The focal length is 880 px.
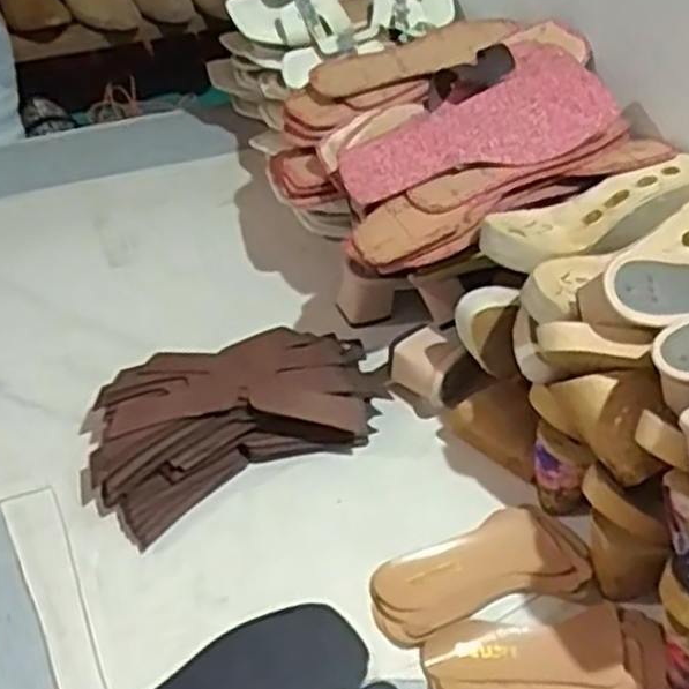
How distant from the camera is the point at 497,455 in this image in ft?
2.612

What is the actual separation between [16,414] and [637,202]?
0.585 m

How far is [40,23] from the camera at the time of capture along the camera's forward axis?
109.8 cm

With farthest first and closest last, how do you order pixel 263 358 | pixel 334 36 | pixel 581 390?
pixel 334 36, pixel 263 358, pixel 581 390

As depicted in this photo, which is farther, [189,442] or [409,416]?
[409,416]

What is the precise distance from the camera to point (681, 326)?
58.6 cm

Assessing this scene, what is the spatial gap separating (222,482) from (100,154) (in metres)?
0.501

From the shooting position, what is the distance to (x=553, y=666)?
0.674 metres

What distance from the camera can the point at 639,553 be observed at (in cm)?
66.3

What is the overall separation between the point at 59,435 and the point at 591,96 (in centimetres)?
56.6

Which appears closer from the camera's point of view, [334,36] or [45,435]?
[45,435]

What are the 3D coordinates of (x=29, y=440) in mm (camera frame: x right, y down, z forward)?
(-273, 82, 796)

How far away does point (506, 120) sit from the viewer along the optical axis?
796 millimetres

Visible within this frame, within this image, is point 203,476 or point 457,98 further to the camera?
point 457,98

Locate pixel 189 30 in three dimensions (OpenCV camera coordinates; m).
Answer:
(-0.218, -0.443, 1.225)

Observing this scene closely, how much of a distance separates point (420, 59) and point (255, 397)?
0.384 meters

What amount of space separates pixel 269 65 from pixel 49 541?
0.574 m

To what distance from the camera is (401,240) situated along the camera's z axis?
75.9 centimetres

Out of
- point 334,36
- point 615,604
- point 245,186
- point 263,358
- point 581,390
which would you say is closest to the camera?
point 581,390

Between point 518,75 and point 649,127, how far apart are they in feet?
0.459

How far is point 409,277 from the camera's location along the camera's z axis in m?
0.882

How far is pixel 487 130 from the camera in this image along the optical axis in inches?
31.38

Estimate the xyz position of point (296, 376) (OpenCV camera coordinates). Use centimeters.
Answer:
(-4.2, 2.8, 78.6)
